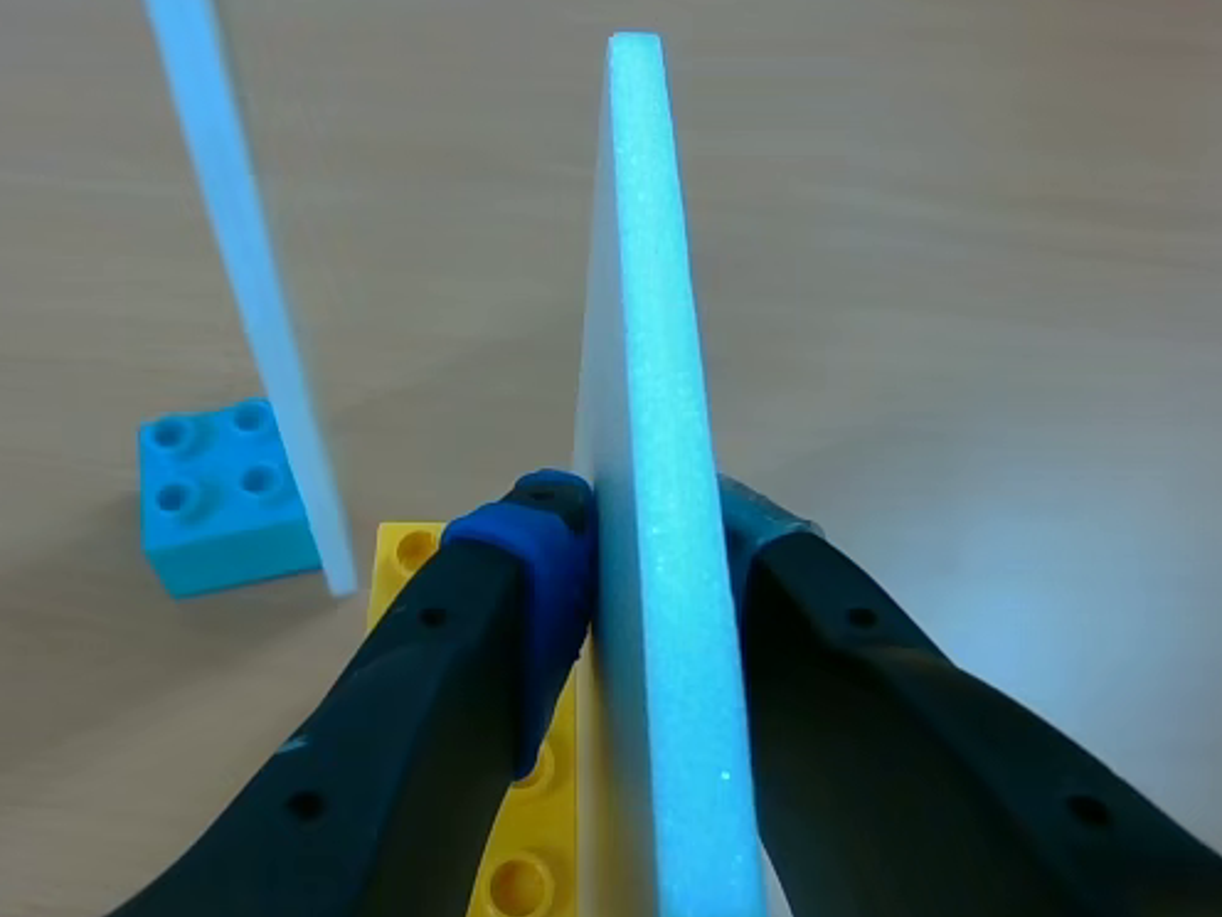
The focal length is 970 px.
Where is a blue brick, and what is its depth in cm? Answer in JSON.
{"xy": [227, 496], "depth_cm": 18.6}
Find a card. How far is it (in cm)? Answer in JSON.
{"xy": [663, 479], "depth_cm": 8.5}
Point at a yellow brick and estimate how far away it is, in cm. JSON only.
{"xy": [523, 859], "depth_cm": 13.3}
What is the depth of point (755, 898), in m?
0.065
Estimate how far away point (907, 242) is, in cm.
27.4
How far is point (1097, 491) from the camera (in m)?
0.226
